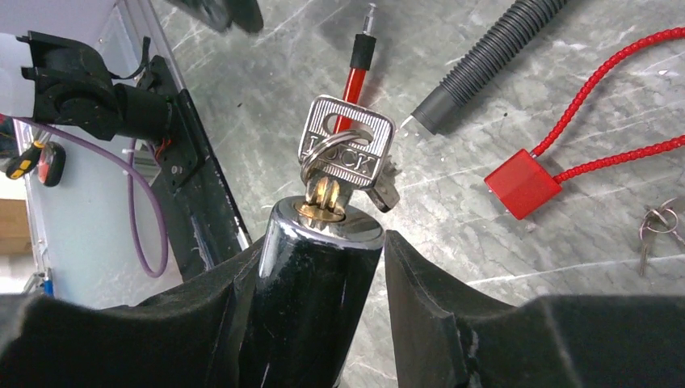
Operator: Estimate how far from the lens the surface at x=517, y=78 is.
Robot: About 0.234 m.
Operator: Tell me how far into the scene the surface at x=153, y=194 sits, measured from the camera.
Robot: About 0.461 m.
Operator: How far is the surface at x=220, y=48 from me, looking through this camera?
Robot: About 0.422 m.
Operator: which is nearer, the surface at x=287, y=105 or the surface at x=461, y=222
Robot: The surface at x=461, y=222.
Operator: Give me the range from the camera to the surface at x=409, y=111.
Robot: About 0.276 m.
